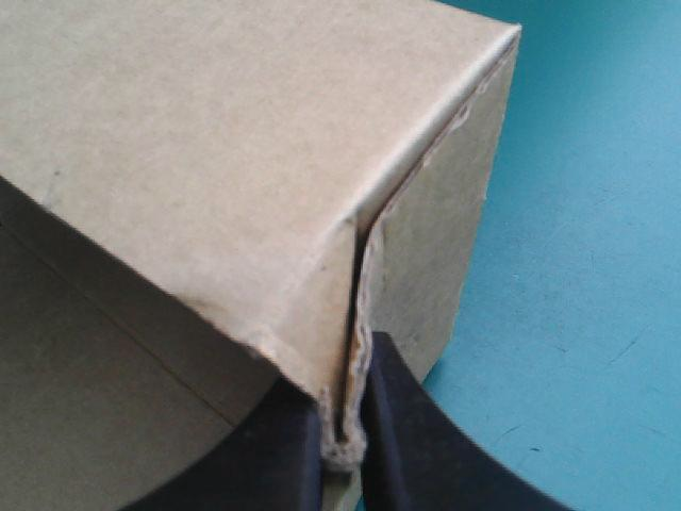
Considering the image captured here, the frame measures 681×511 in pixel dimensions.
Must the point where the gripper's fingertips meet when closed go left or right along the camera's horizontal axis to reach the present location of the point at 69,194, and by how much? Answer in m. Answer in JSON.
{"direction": "left", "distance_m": 0.050}

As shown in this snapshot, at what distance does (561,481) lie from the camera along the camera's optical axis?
249 mm

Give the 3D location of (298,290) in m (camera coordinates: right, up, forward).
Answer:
(-0.007, -0.010, 0.084)

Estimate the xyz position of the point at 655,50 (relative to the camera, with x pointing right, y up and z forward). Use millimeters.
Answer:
(255, 146, 428)

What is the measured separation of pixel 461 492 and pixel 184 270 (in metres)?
0.052

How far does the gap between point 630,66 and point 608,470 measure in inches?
12.25

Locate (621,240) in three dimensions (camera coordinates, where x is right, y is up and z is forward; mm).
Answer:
(173, -6, 325)

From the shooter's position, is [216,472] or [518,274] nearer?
[216,472]

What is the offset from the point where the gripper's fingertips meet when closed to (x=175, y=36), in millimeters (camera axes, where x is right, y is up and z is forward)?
(-39, 77, 0)

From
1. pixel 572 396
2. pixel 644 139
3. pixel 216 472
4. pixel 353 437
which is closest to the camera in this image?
pixel 216 472

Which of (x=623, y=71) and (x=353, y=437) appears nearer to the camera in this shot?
(x=353, y=437)

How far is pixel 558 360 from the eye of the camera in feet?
0.928

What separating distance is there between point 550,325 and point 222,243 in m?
0.253

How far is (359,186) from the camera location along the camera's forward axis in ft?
0.314

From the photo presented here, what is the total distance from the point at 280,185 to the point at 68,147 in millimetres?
43

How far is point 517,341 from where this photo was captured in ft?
0.951

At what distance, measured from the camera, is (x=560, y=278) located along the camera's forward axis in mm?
311

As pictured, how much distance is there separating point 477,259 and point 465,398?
8.7 centimetres

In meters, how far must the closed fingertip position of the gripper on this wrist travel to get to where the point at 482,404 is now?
0.175

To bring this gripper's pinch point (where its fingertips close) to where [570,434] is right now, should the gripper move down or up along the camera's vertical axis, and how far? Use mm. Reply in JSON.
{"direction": "down", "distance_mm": 68}

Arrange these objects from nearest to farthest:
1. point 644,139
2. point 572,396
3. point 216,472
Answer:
point 216,472, point 572,396, point 644,139

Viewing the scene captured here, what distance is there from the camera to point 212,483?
64 millimetres

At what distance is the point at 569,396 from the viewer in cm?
27.1

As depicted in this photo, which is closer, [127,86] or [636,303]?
[127,86]

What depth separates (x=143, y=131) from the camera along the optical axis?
0.346 feet

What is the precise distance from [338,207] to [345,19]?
55mm

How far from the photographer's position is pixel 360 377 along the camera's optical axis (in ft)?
0.322
